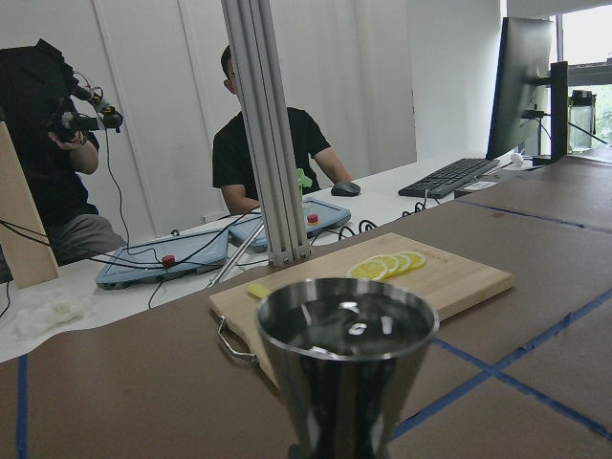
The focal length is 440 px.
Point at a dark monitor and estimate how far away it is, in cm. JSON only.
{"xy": [523, 78], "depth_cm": 111.8}
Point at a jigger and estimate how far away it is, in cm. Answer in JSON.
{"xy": [347, 339], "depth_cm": 17.8}
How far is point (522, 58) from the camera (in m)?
1.078
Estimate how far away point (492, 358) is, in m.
0.438
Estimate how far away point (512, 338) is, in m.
0.465
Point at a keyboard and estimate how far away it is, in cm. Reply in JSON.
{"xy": [453, 176], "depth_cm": 141.9}
